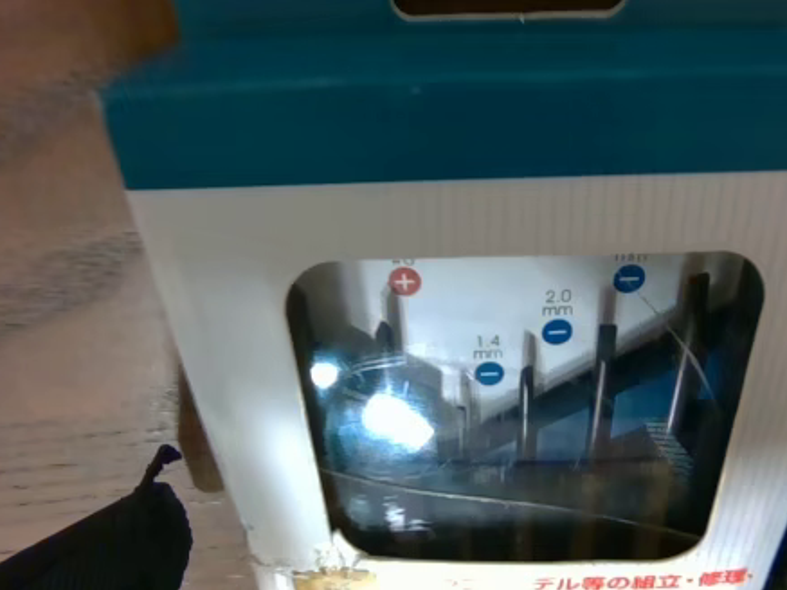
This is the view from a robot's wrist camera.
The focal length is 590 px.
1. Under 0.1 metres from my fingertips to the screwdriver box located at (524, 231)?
yes
